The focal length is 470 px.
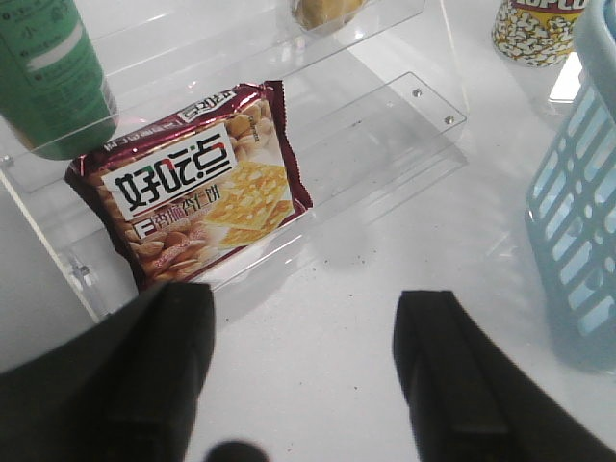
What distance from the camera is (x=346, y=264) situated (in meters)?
0.382

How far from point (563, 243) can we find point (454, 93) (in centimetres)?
21.3

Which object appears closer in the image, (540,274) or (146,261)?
(146,261)

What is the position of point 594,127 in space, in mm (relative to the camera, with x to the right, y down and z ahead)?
(177, -51, 296)

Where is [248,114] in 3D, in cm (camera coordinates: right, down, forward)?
(-3.9, -6.2, 30.7)

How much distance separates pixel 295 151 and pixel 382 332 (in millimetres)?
188

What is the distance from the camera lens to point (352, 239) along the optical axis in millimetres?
396

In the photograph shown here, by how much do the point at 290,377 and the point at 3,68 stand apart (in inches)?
10.01

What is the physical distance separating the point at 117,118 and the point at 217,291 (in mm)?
147

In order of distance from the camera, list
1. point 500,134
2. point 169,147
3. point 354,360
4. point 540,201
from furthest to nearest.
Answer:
point 500,134, point 540,201, point 354,360, point 169,147

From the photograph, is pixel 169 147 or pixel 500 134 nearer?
pixel 169 147

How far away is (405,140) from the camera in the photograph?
0.459 m

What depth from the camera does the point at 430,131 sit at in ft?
1.527

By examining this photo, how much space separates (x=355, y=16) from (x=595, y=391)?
325 mm

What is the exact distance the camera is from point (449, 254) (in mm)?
390

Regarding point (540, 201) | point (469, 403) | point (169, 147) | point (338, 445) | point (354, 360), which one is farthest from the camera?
point (540, 201)

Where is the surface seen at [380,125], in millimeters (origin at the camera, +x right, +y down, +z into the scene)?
(71, -83, 469)

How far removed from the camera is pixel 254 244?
38.7cm

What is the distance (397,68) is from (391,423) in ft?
1.176

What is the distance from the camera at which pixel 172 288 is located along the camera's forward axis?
0.112 metres

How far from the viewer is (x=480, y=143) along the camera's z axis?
18.02 inches

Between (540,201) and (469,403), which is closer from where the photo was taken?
(469,403)

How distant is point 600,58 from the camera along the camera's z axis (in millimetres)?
256
